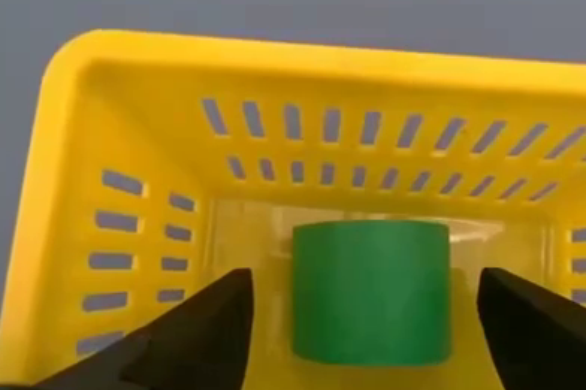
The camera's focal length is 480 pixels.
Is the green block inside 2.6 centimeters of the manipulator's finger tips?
yes
